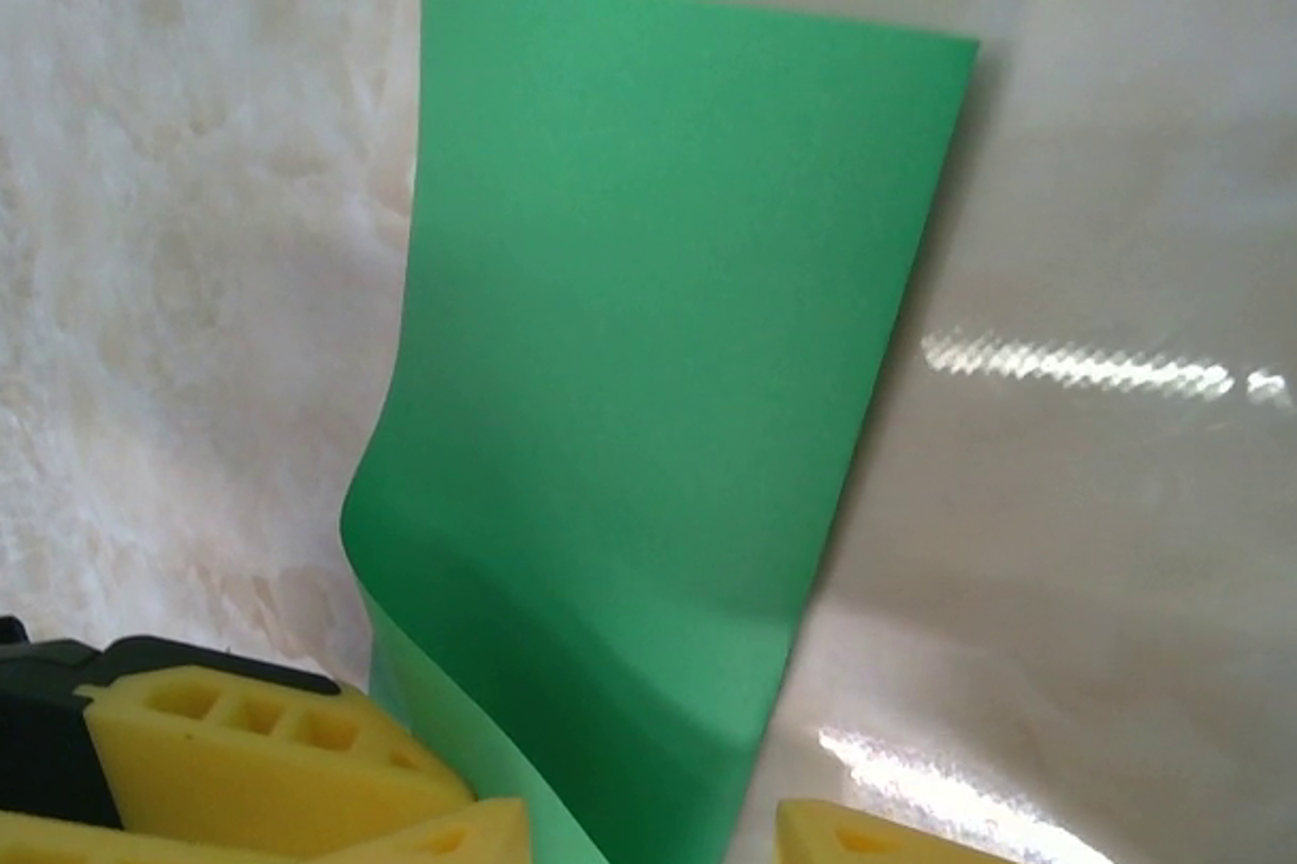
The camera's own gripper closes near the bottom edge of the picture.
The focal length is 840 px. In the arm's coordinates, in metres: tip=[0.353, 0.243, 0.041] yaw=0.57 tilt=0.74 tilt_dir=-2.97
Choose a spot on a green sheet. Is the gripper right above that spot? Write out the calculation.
Green sheet: pixel (675, 193)
Spot straight below the gripper: (795, 743)
Error right in the image ≈ -0.018 m
Error up in the image ≈ 0.074 m
Image right, in the arm's axes = (cos(yaw), sin(yaw)) = (cos(0.57), sin(0.57)) = (0.842, 0.540)
Image up, in the arm's axes = (-sin(yaw), cos(yaw)) = (-0.540, 0.842)
Move = error right × image right + error up × image up = -0.018 × (0.842, 0.540) + 0.074 × (-0.540, 0.842) = (-0.055, 0.053) m
Target = tip + move = (0.353, 0.243) + (-0.055, 0.053) = (0.298, 0.296) m
Distance to move = √((-0.055)² + 0.053²) = 0.076 m
Lined up (within 0.02 m)? 0.076 ≥ 0.02, so no
